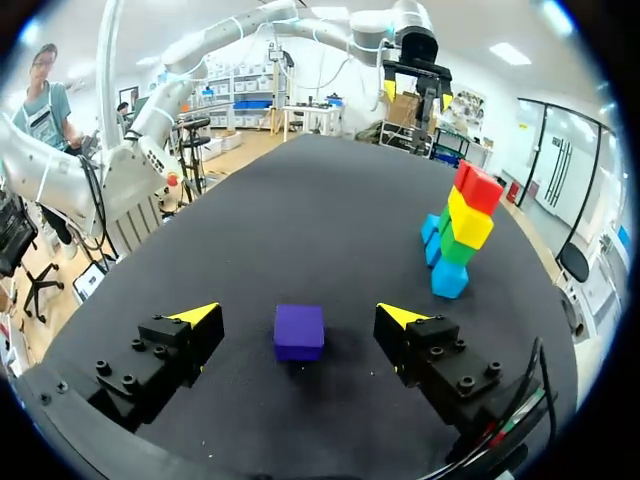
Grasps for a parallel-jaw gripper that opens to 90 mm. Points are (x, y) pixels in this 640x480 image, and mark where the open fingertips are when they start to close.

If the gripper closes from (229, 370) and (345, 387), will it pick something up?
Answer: No

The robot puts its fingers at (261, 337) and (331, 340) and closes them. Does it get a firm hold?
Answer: Yes

